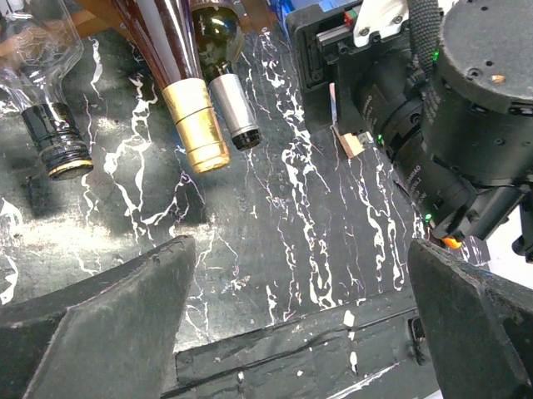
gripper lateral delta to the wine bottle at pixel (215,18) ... 8 centimeters left
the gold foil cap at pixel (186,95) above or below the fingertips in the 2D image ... above
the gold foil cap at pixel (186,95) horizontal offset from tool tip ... 8 centimeters left
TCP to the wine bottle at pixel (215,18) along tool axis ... 26 centimeters
